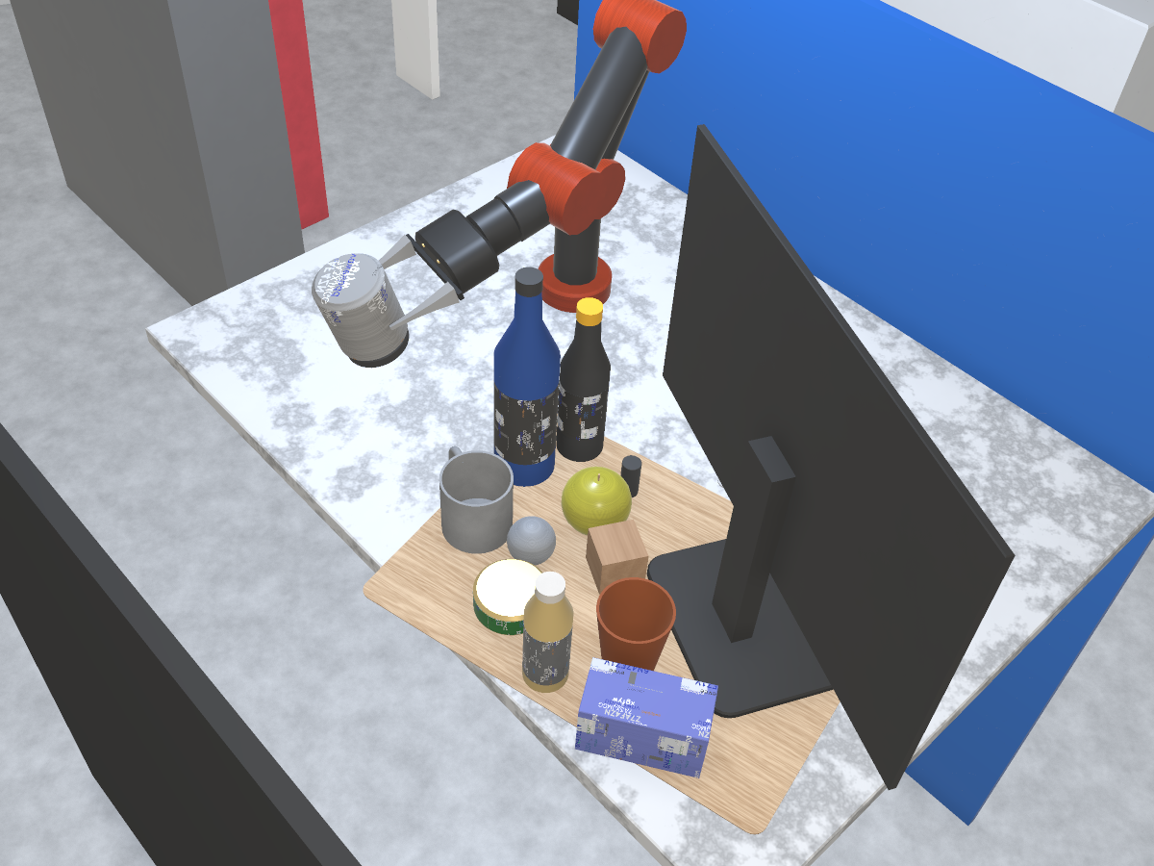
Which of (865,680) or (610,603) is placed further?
(610,603)

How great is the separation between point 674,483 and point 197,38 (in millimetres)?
1461

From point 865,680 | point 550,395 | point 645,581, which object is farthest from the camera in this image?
point 550,395

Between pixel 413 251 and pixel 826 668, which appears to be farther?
pixel 413 251

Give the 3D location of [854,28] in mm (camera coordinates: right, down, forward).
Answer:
(352, -512, 1530)

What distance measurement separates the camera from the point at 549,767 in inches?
87.06

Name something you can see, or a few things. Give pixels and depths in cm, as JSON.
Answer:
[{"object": "cup", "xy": [634, 621], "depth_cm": 131.2}, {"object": "bottle", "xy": [547, 634], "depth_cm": 120.7}]

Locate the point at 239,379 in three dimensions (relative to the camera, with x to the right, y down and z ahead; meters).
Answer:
(-0.443, -0.070, 1.588)

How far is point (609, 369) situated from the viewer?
143.0 centimetres

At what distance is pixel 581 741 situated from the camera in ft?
4.030

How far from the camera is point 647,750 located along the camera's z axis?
1210 millimetres

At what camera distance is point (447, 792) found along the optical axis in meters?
2.168

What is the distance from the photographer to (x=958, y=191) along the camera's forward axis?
1532 millimetres

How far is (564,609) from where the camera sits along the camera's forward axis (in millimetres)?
1202

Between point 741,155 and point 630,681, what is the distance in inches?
35.25

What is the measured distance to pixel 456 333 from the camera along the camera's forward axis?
1.670 m

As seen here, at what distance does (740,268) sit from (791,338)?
4.44 inches

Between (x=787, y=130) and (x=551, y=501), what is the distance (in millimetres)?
646
